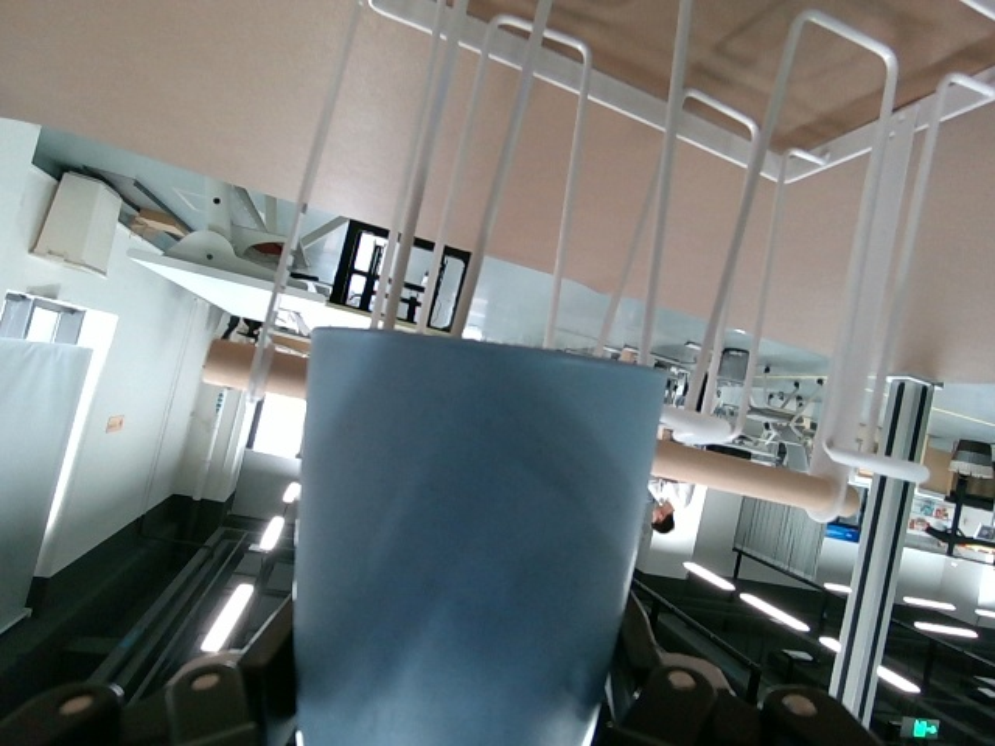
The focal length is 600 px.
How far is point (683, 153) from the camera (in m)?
0.331
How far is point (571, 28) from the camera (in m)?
0.249
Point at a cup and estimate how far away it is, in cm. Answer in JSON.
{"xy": [468, 544], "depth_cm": 10.0}
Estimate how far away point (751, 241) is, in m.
0.445
